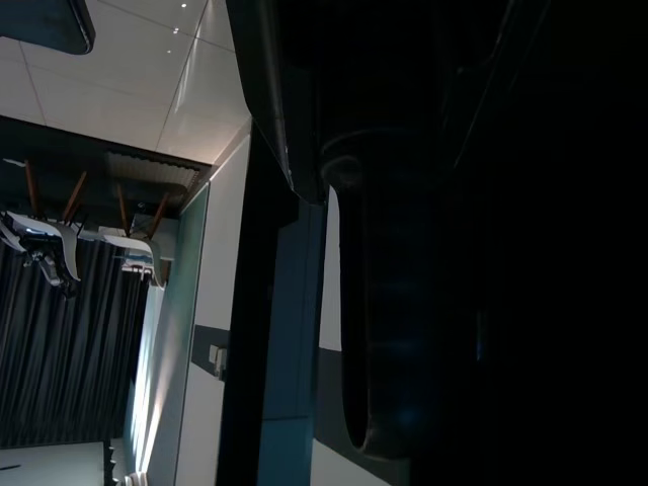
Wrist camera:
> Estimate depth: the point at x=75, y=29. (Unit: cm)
The image puts the point at x=75, y=29 at a depth of 84.4 cm.
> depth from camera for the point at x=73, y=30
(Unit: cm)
The distance from the camera to the point at x=73, y=30 is 84.8 cm.
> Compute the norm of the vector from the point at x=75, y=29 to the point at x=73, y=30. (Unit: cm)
The point at x=75, y=29 and the point at x=73, y=30 sit about 0.7 cm from each other.
